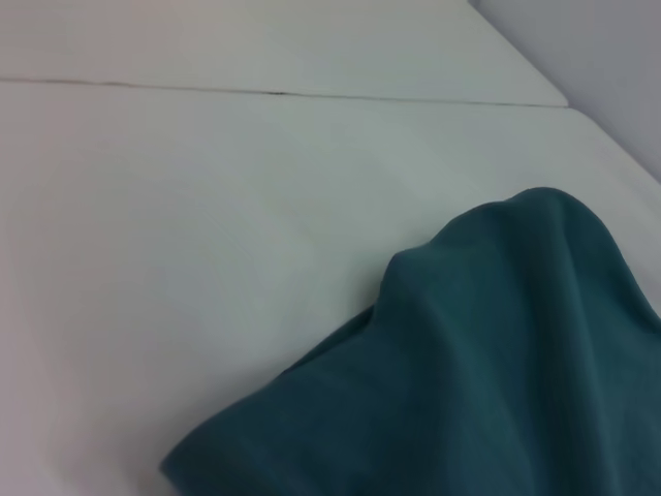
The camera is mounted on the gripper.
(1) Can you tell how far point (x=319, y=262) is from the camera? Tell me briefly.
Solution: 314 millimetres or so.
(2) Point (x=98, y=380) closer than 300 millimetres to the lens?
Solution: Yes
(3) Between point (x=401, y=130) and point (x=650, y=411), what's closest to the camera? Answer in a sentence.
Solution: That's point (x=650, y=411).
(4) Quick sanity check: point (x=527, y=70) more than 1000 millimetres out from the camera?
Solution: No
